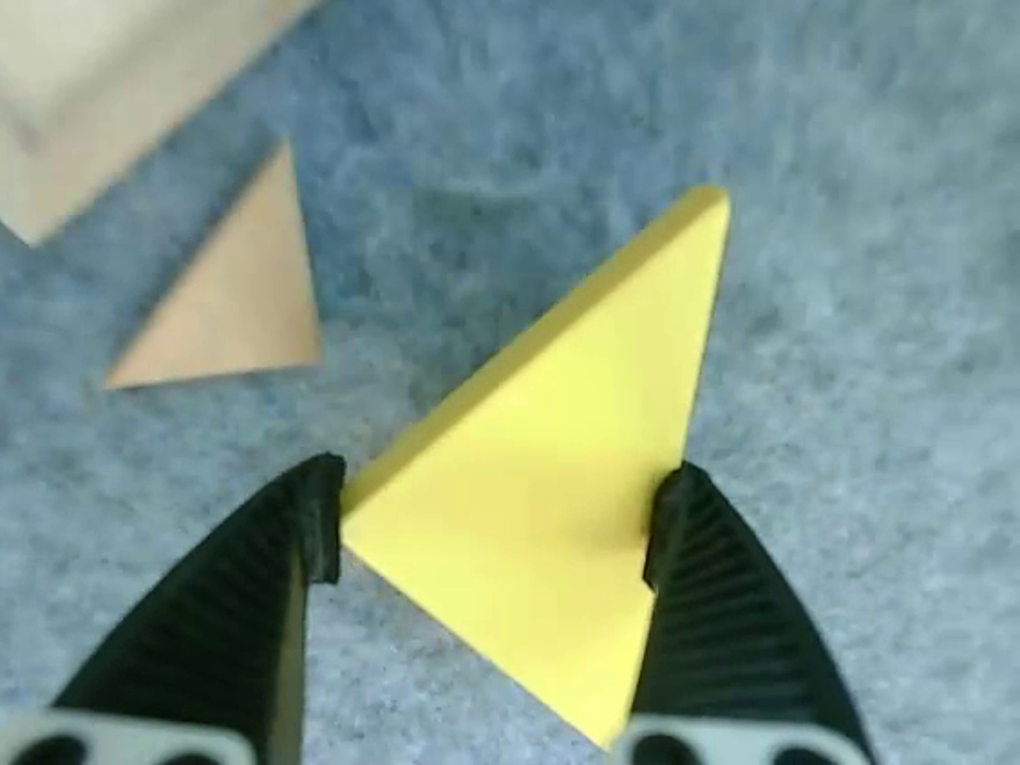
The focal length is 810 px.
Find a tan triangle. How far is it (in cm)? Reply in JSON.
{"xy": [226, 304], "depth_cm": 12.4}
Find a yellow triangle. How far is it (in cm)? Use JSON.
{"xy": [559, 476], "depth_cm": 11.7}
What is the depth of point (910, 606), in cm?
16.6
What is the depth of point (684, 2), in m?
0.118
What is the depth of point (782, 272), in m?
0.135
